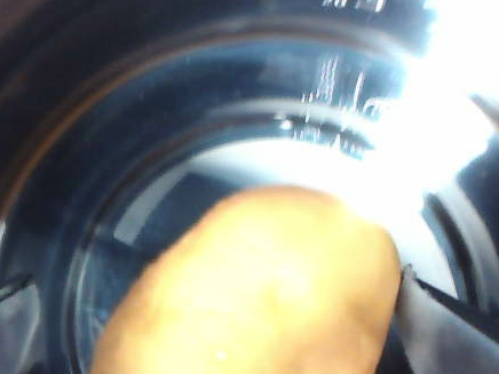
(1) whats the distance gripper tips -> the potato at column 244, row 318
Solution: Around 3.4 centimeters
